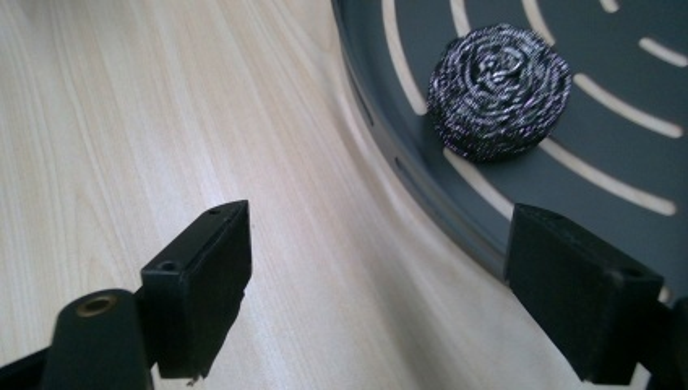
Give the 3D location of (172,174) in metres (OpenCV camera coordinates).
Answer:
(-0.097, -0.011, 0.200)

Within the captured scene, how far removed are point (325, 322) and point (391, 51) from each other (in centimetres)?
15.3

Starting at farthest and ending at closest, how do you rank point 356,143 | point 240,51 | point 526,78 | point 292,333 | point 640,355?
point 240,51 → point 356,143 → point 292,333 → point 526,78 → point 640,355

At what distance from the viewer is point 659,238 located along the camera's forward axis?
160 millimetres

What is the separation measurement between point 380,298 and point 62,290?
0.561 feet

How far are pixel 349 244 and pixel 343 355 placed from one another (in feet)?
0.170

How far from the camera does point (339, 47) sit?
20.8 centimetres

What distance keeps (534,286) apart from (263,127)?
6.30 inches

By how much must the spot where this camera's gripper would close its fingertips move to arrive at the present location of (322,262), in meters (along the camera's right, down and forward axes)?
(-0.020, 0.027, 0.065)

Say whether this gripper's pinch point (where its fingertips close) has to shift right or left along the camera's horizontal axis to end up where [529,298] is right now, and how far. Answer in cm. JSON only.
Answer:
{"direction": "right", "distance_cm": 3.7}

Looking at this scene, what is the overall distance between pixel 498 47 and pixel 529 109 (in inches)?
1.23

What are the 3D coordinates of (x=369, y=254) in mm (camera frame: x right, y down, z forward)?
(13, 30, 176)

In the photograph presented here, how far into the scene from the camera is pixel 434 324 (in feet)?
0.537

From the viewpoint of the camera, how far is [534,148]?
178 millimetres

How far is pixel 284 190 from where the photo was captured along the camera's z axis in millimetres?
190

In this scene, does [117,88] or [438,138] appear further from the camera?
[117,88]

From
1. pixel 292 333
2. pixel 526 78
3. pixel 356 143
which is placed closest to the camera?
pixel 526 78

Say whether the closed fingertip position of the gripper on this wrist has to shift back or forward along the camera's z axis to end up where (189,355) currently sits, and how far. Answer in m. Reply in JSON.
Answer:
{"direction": "back", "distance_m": 0.045}

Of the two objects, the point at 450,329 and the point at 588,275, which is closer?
the point at 588,275

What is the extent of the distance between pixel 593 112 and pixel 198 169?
213mm

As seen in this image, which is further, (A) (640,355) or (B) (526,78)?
(B) (526,78)

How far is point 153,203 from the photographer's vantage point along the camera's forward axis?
0.646 feet

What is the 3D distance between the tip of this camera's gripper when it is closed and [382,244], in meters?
0.067

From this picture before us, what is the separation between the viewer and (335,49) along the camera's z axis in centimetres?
20.9

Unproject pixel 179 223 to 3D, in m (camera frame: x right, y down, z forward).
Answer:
(-0.090, 0.016, 0.192)

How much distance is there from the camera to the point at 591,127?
0.584 feet

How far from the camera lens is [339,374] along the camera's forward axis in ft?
0.535
